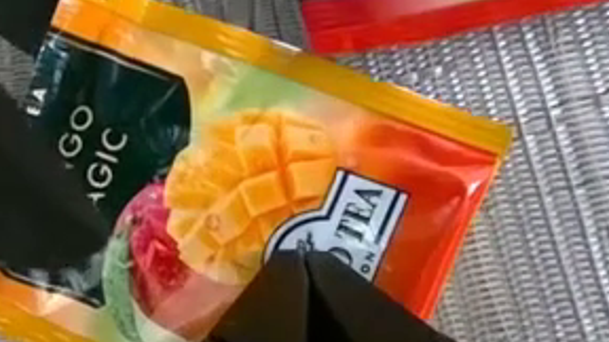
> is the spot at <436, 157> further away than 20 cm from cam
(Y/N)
N.
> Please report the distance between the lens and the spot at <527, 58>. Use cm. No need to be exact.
About 11 cm from the camera.
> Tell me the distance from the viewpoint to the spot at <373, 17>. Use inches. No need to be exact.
The spot at <373, 17> sits about 4 in away.
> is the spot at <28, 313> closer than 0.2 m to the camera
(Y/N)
Y.
